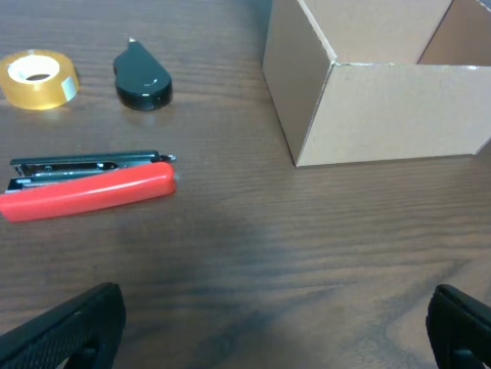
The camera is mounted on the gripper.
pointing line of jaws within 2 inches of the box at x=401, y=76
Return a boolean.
False
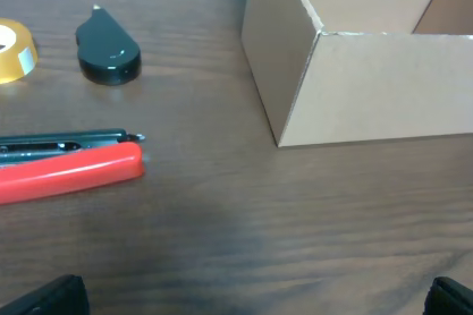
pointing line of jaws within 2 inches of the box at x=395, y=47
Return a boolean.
False
